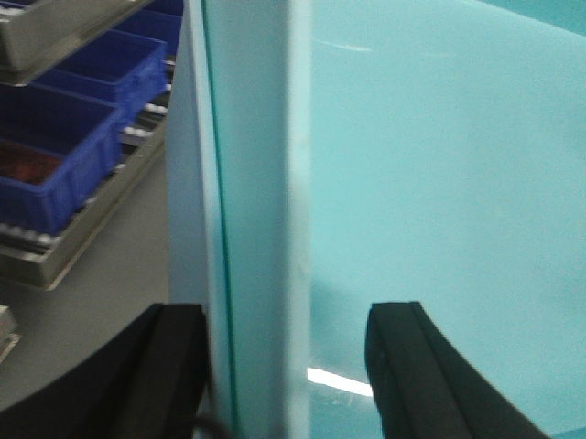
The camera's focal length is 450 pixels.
When you look at this picture and think about how far things are from the camera, which would you say is nearer, the point at column 146, row 404 or the point at column 243, row 351?
=> The point at column 146, row 404.
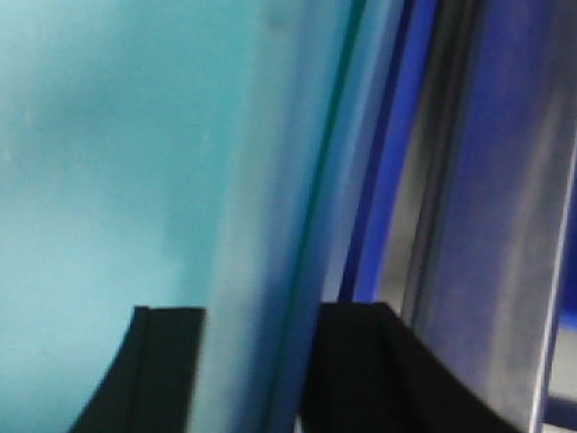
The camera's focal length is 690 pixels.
When you look at this picture and think about how far things are from the camera, which would you say is nearer, the point at column 546, row 351 or the point at column 282, row 285?
=> The point at column 282, row 285.
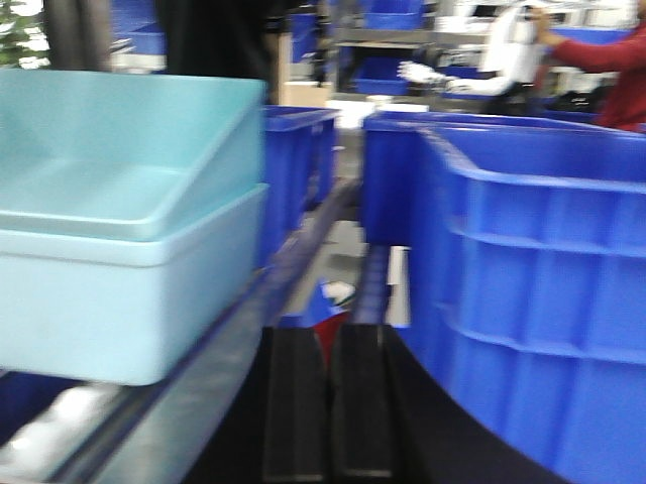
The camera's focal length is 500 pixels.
When you look at this picture and think about how far things are from the camera, which would you say is nearer, the point at column 398, row 348 or the point at column 563, row 395?
=> The point at column 398, row 348.
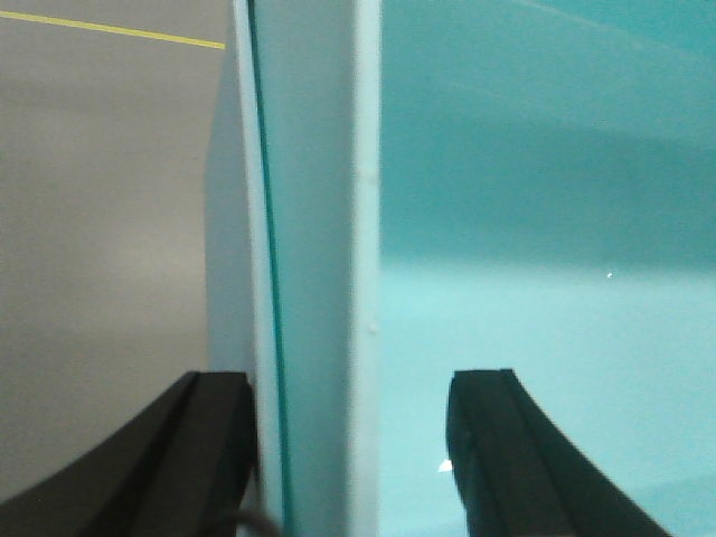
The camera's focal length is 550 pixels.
When you look at this picture and think about how far things are from the camera, which would you say is nearer, the point at column 418, row 106 or the point at column 37, row 516?
=> The point at column 37, row 516.
